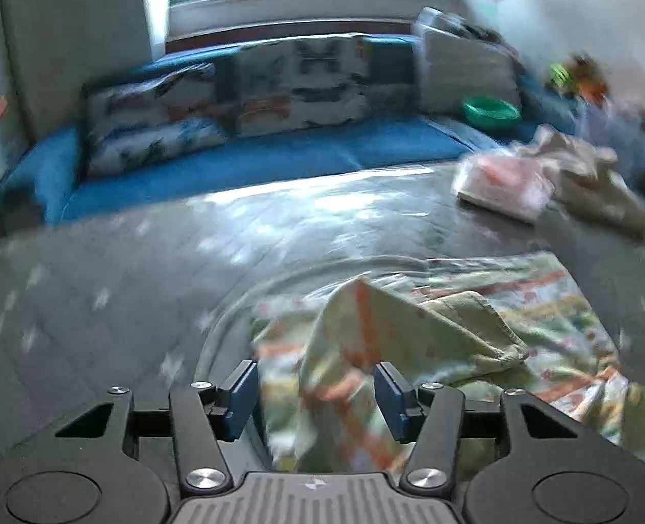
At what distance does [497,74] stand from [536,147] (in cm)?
156.0

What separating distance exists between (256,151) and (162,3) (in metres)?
1.218

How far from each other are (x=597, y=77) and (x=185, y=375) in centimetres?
221.0

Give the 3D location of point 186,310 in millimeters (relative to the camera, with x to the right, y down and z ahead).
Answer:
(-130, 45, 346)

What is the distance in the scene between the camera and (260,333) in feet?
1.067

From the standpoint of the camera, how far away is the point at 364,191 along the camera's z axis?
1.693 ft

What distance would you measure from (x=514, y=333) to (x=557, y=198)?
0.313 m

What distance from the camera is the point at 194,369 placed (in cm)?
29.4

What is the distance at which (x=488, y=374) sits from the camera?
28.5 centimetres

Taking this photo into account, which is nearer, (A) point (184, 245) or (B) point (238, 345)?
(B) point (238, 345)

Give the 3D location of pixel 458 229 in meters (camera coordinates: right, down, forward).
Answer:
(0.168, -0.041, 0.449)

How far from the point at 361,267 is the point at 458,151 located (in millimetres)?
1237

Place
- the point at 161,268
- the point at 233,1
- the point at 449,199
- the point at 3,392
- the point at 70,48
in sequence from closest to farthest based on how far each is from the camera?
the point at 3,392 → the point at 161,268 → the point at 449,199 → the point at 70,48 → the point at 233,1

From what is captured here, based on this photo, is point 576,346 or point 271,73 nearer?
point 576,346

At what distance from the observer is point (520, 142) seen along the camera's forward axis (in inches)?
59.52

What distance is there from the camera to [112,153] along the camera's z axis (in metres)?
1.336

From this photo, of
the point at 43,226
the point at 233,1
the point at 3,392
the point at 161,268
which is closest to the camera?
the point at 3,392

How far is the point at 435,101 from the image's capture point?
1.763m

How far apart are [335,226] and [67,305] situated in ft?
1.066

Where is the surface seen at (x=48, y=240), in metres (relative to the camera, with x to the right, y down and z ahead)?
(-0.389, -0.036, 0.440)

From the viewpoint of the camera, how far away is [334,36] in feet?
5.125

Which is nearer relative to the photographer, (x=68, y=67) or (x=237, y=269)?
(x=237, y=269)

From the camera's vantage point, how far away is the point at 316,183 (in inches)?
20.99
